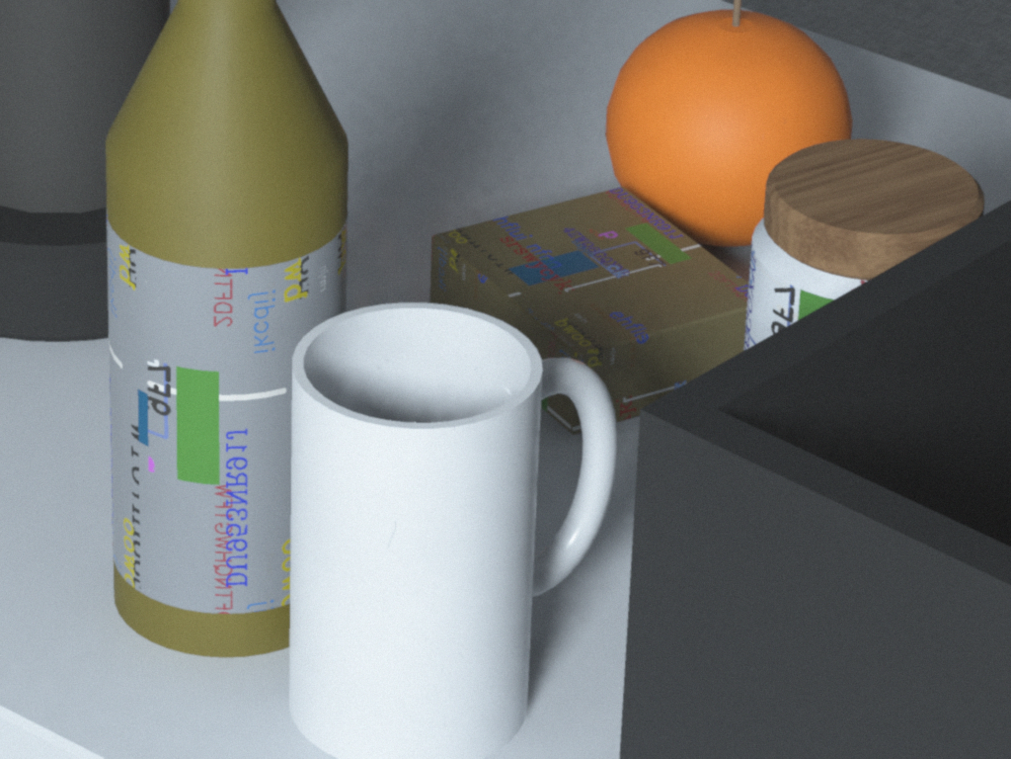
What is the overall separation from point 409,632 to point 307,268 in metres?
0.102

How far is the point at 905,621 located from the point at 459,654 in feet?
0.463

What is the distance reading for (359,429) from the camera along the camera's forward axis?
1.030 meters

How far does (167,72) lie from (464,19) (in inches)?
17.67

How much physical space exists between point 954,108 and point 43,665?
0.472 m

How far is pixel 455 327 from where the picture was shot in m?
1.082

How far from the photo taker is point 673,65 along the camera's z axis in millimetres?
1308

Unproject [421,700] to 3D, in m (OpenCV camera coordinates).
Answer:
(-0.023, 0.086, 1.070)

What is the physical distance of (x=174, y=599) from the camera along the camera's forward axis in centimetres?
111.9

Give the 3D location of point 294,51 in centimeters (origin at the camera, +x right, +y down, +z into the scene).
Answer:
(-5.6, -8.7, 106.2)

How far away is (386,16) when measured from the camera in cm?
149.4

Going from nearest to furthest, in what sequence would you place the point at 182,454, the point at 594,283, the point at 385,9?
the point at 182,454, the point at 594,283, the point at 385,9

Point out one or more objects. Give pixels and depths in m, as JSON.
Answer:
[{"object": "mug", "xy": [426, 527], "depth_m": 1.042}]

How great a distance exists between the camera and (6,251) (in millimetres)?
1258

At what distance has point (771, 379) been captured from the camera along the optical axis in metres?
1.032

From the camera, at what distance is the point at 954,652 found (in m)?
0.972

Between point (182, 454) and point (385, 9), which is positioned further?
point (385, 9)

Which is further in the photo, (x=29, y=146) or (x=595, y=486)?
(x=29, y=146)
